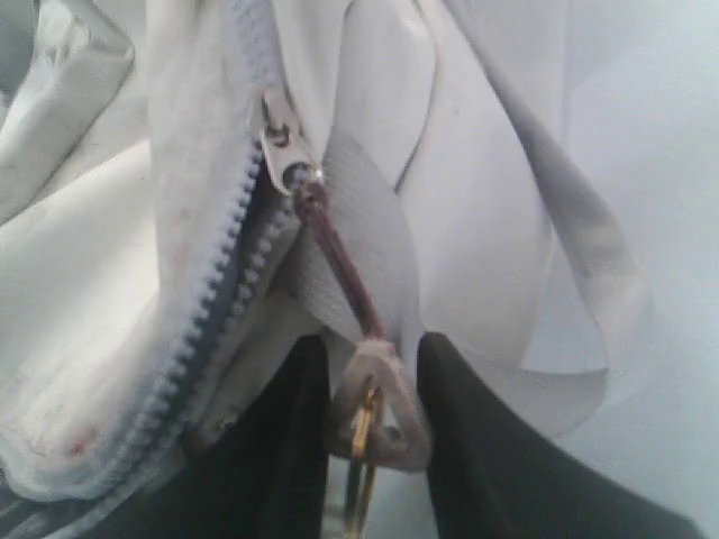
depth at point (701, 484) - 15.0 cm
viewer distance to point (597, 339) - 17.6 cm
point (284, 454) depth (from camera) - 7.6 cm
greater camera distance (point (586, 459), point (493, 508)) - point (586, 459)
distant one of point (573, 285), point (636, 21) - point (636, 21)
